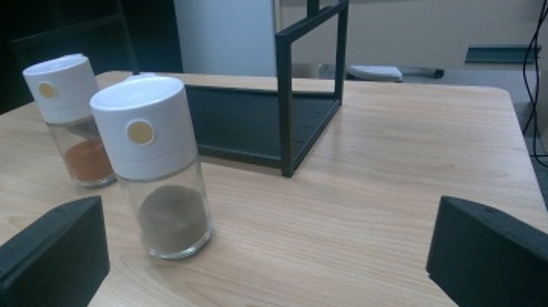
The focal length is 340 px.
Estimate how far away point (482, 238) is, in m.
0.073
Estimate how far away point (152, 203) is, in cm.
26.0
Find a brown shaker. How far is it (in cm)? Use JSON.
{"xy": [158, 174], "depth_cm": 24.6}
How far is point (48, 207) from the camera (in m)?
0.383
